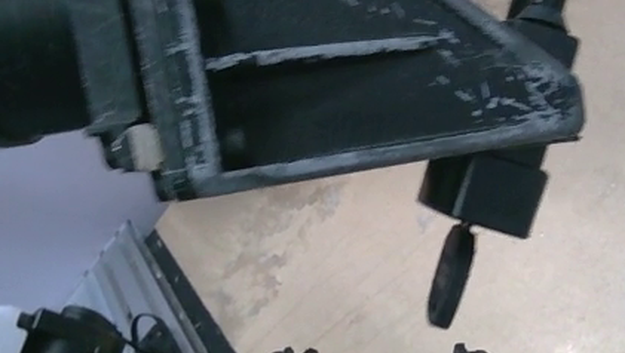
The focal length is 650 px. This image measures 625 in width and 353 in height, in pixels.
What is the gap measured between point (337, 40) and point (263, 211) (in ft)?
1.60

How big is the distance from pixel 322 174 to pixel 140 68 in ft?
0.14

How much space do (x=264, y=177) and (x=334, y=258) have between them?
0.40m

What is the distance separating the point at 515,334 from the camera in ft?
1.21

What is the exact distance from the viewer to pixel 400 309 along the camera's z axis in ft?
1.44

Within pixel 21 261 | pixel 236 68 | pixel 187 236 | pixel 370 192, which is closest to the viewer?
pixel 236 68

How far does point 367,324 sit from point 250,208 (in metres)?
0.22

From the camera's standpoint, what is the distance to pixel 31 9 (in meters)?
0.15

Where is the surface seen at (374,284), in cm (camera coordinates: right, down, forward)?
(4.6, 7.9, 46.7)

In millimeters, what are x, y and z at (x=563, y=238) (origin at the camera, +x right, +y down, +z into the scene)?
(153, 37, 378)

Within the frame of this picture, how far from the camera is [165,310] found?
0.64 m

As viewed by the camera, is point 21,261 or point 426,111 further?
point 21,261

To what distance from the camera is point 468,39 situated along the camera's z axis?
0.13 metres

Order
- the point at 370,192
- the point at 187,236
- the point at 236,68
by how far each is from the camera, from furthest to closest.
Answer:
the point at 187,236, the point at 370,192, the point at 236,68

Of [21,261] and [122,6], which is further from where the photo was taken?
[21,261]

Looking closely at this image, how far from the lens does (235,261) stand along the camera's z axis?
60.3cm

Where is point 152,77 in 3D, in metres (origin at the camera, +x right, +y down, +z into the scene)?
(-0.028, -0.017, 0.120)

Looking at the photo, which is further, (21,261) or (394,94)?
(21,261)

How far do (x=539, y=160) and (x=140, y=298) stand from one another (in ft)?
1.96

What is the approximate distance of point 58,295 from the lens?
0.79 metres

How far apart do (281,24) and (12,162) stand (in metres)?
0.65

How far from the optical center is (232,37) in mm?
135

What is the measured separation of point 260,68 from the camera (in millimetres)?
130
